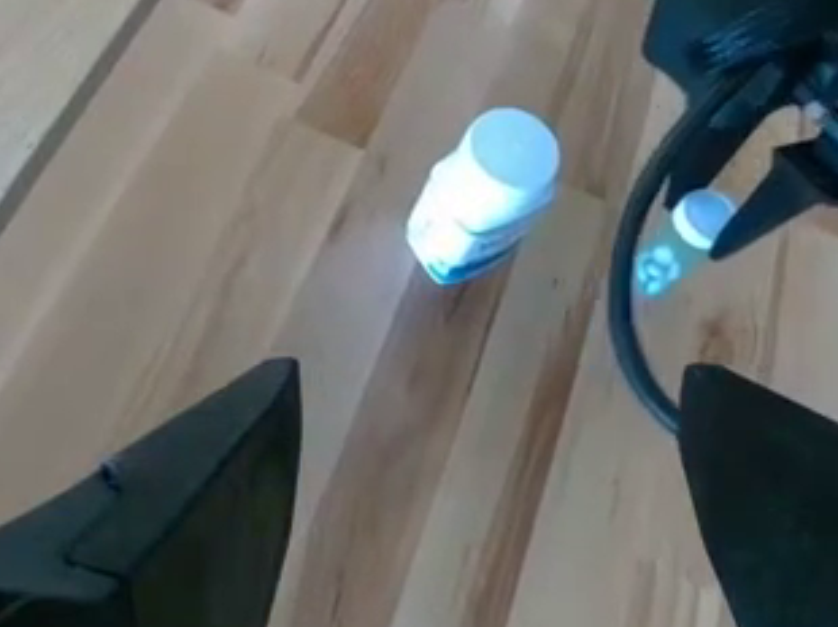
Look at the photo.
The white bottle at <485, 201> width? (in millimeters) A rough figure will do. Number only.
45
Checking: how far is the white cap at <706, 206> from my camera right now? (in millimeters) A rough figure will do. Number only.
358
Estimate the true distance between the white bottle at <485, 201> and the white cap at <706, 206>. (in millimeters) A rough figure will do. Number only.
92
